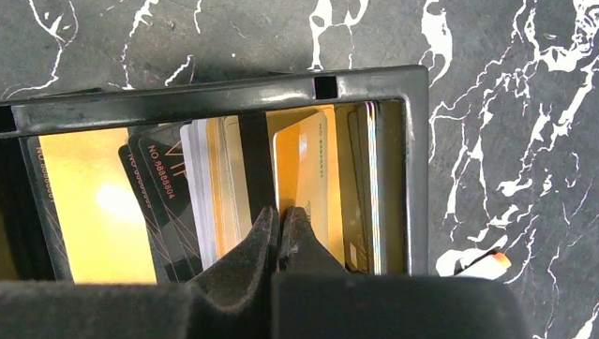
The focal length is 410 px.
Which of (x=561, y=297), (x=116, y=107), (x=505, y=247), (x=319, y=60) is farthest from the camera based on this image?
(x=561, y=297)

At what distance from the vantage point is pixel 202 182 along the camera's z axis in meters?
0.167

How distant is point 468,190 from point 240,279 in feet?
0.626

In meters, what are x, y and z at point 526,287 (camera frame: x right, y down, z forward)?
(0.149, 0.078, 0.263)

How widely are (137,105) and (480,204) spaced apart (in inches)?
7.88

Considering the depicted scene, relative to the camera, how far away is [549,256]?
0.261 metres

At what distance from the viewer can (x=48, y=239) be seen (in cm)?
17.6

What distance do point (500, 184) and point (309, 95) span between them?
0.536 feet

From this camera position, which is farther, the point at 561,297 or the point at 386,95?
the point at 561,297

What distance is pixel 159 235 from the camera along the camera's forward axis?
0.177 meters

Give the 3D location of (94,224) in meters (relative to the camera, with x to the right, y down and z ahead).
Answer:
(-0.088, 0.023, 0.174)

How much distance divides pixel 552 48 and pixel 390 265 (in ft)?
0.538

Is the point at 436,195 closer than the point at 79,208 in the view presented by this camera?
No

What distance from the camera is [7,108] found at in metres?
0.113

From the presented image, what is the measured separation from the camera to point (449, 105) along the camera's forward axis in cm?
22.0

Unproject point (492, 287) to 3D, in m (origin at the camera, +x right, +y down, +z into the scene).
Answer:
(0.016, 0.010, 0.033)

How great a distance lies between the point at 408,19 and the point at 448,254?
137mm

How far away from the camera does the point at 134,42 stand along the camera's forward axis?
0.180 meters

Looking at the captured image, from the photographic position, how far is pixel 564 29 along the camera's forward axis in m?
0.224

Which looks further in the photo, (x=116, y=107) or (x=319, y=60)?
(x=319, y=60)

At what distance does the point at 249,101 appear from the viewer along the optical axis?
4.97 inches

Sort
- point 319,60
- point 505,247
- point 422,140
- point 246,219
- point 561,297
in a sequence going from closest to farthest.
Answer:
1. point 422,140
2. point 246,219
3. point 319,60
4. point 505,247
5. point 561,297

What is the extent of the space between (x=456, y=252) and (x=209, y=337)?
0.229 m
